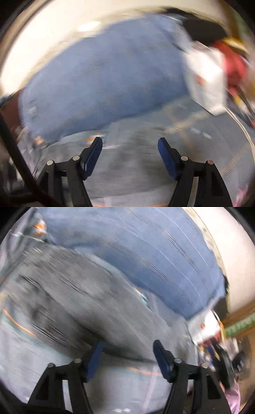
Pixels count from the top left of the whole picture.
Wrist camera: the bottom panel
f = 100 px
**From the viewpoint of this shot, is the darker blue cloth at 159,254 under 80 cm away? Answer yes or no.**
yes

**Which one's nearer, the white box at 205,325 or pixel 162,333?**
pixel 162,333

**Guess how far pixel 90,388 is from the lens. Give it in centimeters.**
14.0 cm

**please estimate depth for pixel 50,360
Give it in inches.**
4.7 in

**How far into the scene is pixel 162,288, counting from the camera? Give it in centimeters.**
46.2 cm

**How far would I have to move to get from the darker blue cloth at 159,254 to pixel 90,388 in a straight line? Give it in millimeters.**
488 mm

